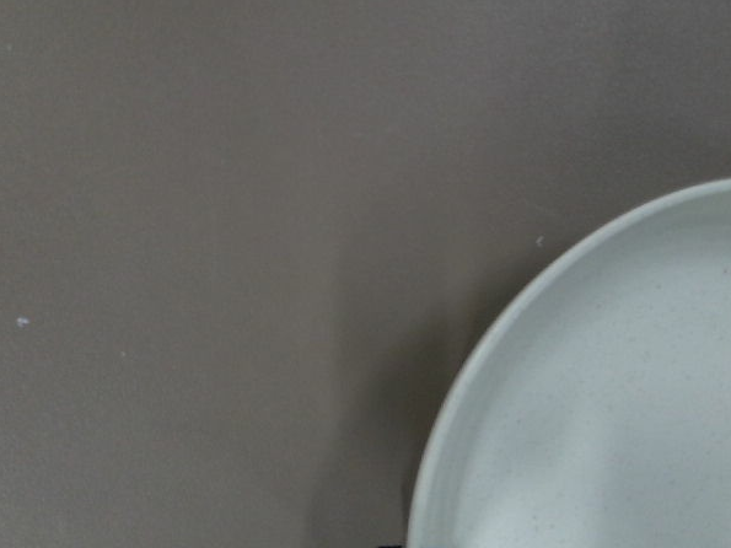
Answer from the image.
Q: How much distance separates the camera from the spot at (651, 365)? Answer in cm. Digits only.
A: 16.8
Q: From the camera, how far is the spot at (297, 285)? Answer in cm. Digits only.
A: 15.1
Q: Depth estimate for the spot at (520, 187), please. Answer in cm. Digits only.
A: 16.1
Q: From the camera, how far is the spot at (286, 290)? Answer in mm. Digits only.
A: 151
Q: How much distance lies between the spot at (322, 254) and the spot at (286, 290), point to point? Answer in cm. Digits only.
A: 1.3
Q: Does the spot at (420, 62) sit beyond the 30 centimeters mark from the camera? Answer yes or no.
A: no
